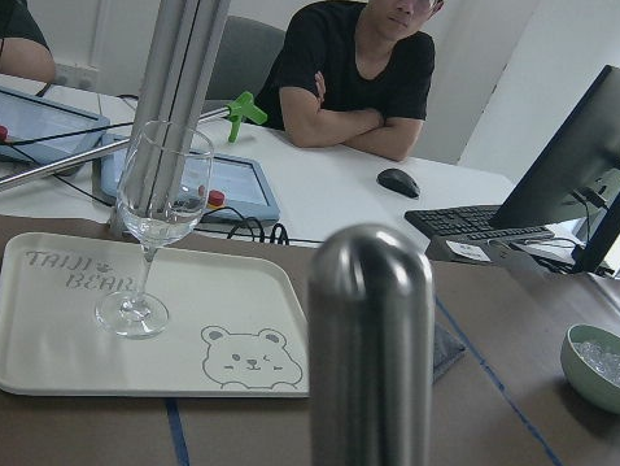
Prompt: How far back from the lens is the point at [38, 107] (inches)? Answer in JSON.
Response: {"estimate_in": 43.8}

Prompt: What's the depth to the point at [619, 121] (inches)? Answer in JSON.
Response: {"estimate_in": 40.7}

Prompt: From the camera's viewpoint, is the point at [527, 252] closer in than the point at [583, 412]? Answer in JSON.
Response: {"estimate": false}

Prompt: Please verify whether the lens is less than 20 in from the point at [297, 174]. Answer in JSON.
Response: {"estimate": false}

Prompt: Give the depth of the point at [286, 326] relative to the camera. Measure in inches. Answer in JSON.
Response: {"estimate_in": 26.3}

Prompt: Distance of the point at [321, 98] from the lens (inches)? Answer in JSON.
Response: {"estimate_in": 58.4}

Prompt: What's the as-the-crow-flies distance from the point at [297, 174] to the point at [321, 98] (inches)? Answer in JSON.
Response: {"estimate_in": 10.7}

